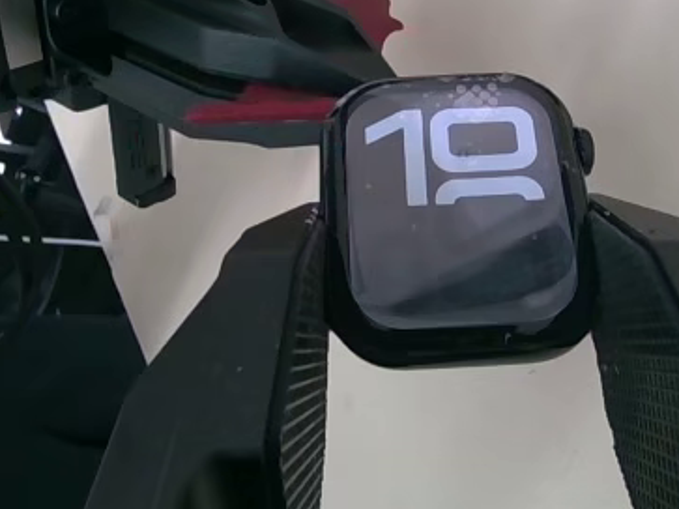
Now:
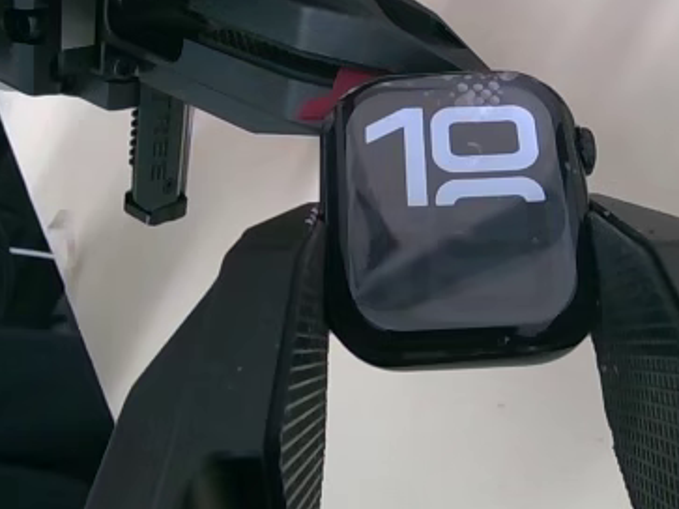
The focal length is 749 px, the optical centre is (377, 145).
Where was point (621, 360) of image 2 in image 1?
on the gripper
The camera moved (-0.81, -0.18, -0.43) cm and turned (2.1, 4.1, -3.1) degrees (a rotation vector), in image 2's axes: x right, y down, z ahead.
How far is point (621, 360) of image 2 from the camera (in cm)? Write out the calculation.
Same point in image 1: it moves with the camera, so can't triangulate
Estimated depth ≈ 8.4 cm
